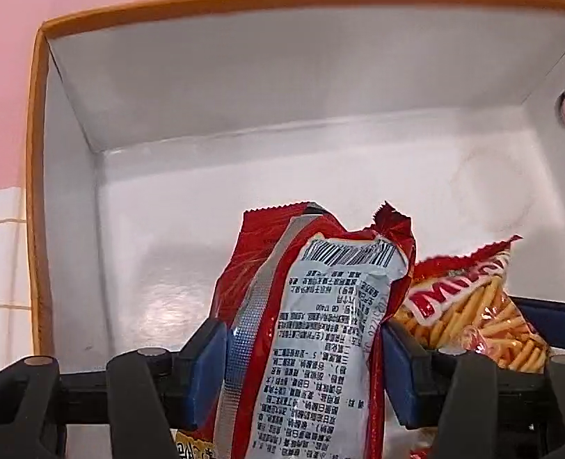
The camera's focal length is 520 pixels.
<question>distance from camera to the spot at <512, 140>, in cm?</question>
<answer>32.6 centimeters from the camera.</answer>
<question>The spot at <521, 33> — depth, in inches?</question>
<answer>The depth is 9.9 inches.</answer>
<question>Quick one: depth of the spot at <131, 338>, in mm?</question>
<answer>Maybe 261 millimeters.</answer>
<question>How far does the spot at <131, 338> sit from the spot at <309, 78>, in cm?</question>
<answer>16.5 centimeters</answer>
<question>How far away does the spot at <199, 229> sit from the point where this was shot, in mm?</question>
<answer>Looks like 285 millimeters.</answer>
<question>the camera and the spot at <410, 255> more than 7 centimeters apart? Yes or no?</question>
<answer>Yes</answer>
